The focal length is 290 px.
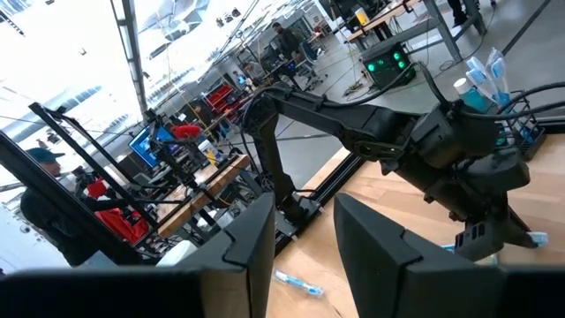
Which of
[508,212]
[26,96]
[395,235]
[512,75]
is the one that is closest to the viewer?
[395,235]

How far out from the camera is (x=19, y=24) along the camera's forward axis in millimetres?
2909

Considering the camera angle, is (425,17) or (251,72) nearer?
(425,17)

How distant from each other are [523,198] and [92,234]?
80.6cm

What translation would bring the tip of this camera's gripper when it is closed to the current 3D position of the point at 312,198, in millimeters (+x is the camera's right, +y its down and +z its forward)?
(82, 104, 738)

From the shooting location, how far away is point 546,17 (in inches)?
103.52

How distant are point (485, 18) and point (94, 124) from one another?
19.133ft

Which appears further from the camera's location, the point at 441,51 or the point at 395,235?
the point at 441,51

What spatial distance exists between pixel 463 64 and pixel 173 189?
10.547ft

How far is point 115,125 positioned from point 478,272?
5563mm

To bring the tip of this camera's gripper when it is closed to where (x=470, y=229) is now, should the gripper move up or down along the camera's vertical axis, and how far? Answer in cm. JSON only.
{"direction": "down", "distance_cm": 7.2}

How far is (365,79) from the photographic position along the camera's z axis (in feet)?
14.986

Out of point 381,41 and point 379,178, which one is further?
point 381,41

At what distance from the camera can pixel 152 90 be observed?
5010mm

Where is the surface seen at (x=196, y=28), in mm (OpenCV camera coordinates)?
(-1493, -2263, 5034)

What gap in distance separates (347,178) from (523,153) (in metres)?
0.421

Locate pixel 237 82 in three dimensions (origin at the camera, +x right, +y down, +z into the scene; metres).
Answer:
(-0.806, -1.392, 5.369)

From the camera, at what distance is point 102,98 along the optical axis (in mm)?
4675

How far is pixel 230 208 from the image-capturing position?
3.173 m

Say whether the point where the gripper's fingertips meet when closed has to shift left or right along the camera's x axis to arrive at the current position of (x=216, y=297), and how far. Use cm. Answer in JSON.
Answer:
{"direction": "left", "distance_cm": 1.9}

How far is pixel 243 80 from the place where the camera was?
17.672 ft

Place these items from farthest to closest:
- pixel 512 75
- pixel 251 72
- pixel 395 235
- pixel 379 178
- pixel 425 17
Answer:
1. pixel 251 72
2. pixel 425 17
3. pixel 512 75
4. pixel 379 178
5. pixel 395 235

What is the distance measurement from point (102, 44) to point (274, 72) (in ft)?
9.101

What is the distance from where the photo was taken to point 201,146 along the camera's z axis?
8.167ft

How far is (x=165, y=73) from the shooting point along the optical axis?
5.042m

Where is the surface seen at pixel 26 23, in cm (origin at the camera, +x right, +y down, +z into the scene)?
(-262.6, -137.8, 294.1)

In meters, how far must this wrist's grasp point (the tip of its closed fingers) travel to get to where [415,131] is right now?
0.305
